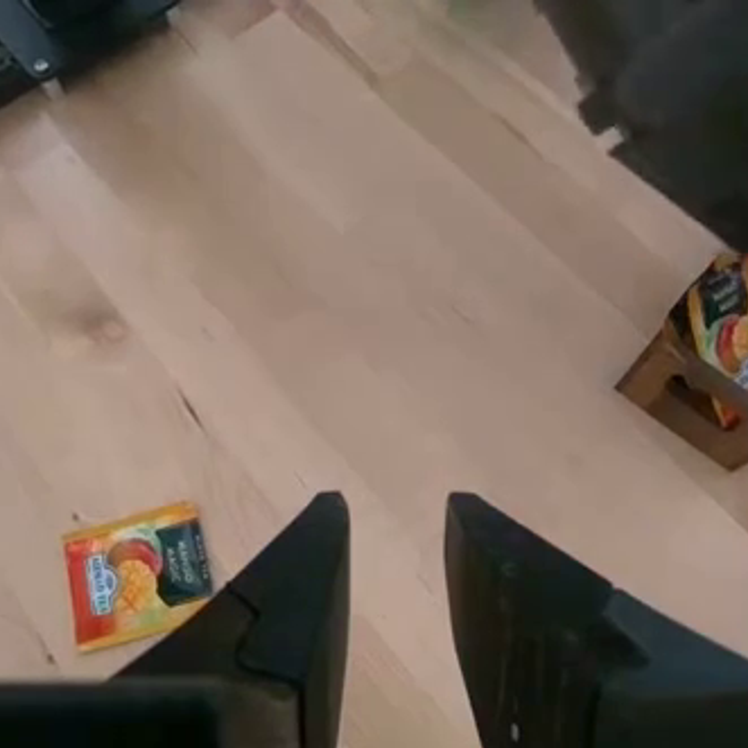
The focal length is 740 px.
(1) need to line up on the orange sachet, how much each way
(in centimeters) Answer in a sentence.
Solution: The end effector points straight at the orange sachet after shifting 12.1 cm left and 17.1 cm down.
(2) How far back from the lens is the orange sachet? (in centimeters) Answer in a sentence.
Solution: Judging by eye, the orange sachet is 39.7 cm from the camera.
